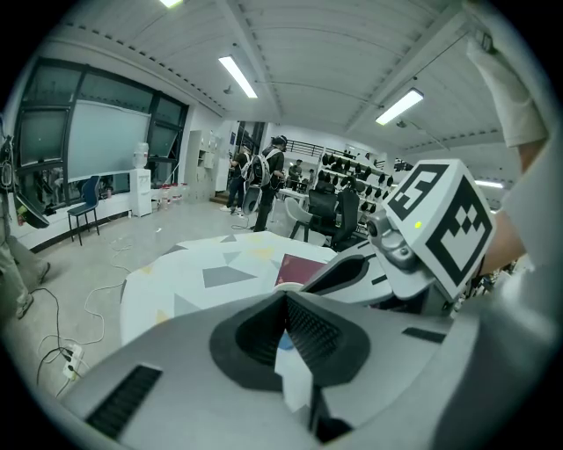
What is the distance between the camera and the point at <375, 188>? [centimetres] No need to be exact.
285cm from the camera.

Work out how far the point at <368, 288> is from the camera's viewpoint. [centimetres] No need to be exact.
Somewhere near 9cm.

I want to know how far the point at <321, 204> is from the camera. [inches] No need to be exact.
82in, roughly.

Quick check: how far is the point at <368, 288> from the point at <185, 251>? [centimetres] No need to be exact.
Roughly 37cm.

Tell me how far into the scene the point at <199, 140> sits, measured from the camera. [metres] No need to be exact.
Close to 2.50m.

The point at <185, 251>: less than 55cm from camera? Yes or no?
Yes.

